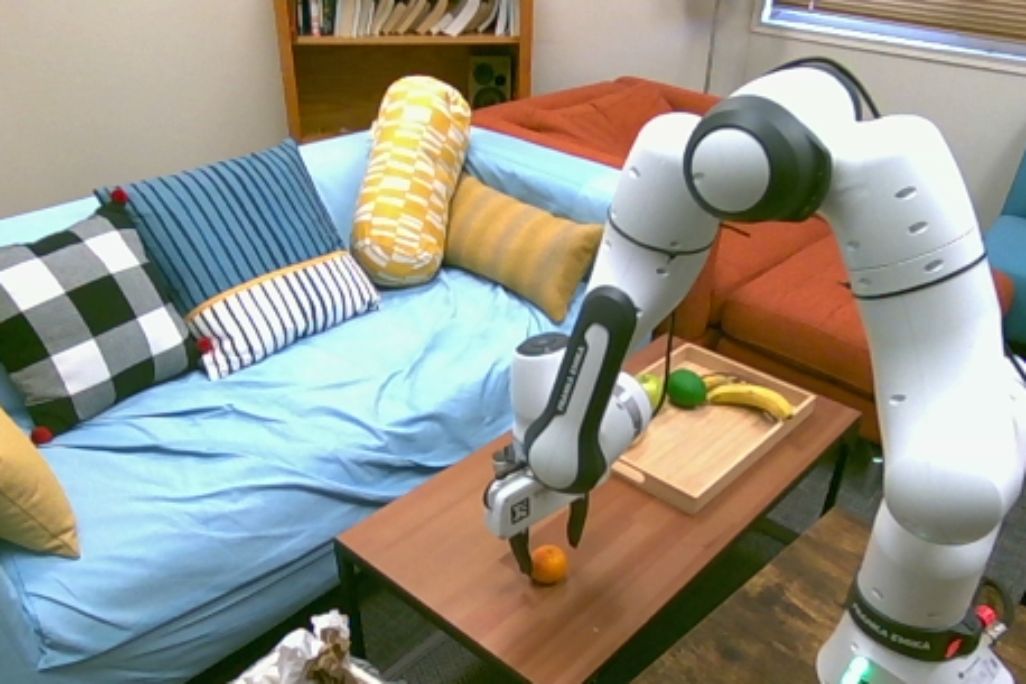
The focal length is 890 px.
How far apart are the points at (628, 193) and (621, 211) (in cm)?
2.1
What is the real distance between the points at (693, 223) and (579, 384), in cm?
20.2
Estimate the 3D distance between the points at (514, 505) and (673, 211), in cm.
45.0
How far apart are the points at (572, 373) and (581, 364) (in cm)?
1.6
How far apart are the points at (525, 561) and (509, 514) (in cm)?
10.3
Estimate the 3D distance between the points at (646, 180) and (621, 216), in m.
0.050
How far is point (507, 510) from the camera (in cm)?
113.2
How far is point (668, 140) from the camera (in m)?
0.825
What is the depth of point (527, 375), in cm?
105.9
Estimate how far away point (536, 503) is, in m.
1.164
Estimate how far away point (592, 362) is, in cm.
92.2
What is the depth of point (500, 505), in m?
1.122
